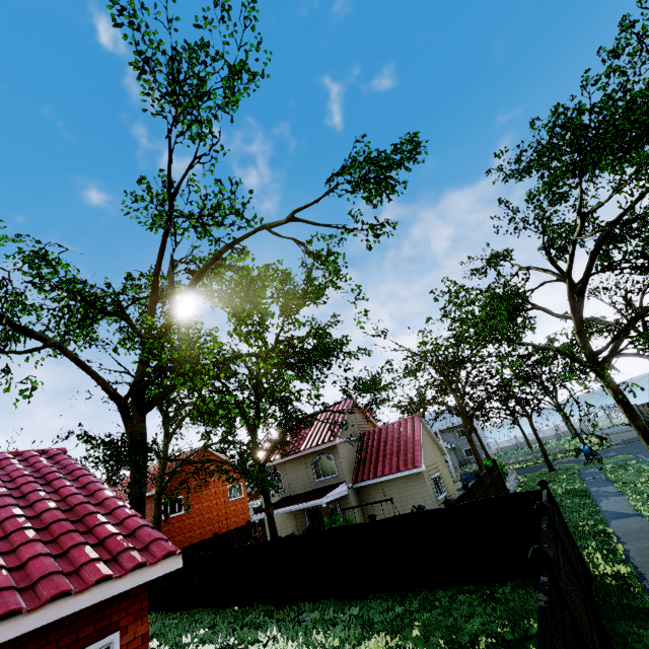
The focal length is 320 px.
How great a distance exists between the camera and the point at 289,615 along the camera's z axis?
40.1 feet

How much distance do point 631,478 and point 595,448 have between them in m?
18.9

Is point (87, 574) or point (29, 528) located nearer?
point (87, 574)

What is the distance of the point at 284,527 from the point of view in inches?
949

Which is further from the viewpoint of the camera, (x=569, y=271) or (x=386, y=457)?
(x=386, y=457)

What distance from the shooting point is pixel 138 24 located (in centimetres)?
1220

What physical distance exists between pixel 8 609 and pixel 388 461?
20.7 metres

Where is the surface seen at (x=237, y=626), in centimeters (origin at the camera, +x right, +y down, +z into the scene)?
(-340, 1183, 1273)

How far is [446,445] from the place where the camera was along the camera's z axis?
4997cm

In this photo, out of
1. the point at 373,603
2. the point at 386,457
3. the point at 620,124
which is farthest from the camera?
the point at 386,457

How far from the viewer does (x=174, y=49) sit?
12.6m

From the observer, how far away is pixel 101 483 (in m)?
8.12

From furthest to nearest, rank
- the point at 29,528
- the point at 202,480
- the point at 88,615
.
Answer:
the point at 202,480
the point at 29,528
the point at 88,615

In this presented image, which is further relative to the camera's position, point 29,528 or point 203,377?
point 203,377

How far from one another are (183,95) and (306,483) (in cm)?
2414

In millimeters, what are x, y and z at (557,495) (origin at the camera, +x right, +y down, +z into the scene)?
(13481, 9898, 18797)

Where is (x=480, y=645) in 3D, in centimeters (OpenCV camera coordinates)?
(355, 731, 739)

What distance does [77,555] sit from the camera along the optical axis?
5402 millimetres

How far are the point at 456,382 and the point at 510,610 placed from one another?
61.8 feet

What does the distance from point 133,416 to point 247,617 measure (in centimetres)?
1028

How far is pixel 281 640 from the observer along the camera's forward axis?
1041cm

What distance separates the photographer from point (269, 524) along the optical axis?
1634cm

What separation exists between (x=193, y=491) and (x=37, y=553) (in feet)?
93.1
